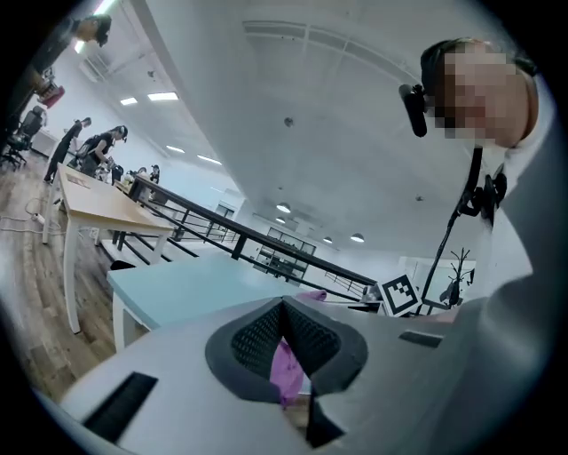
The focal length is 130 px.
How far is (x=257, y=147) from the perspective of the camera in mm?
3314

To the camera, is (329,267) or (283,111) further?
(283,111)

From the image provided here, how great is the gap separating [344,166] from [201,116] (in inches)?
126.02

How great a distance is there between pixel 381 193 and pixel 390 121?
1.948 meters

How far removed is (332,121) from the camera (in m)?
2.183

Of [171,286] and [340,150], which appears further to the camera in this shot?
[340,150]

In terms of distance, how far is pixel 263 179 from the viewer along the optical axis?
16.123 feet

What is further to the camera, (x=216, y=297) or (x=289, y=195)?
(x=289, y=195)

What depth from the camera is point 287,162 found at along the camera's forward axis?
3.747 metres

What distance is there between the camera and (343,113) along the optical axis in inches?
76.06

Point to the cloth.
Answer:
(287, 372)

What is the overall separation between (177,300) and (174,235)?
9.390ft

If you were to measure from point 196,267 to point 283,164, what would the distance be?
4.019 meters

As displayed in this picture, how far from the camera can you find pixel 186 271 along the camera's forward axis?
44.8 centimetres

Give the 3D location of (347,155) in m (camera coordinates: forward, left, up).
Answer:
(2.739, -1.483, 1.679)

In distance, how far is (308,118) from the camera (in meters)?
2.324

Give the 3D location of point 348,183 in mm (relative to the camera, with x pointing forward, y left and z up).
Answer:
(3473, -1820, 1254)

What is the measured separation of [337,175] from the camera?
3.403 metres
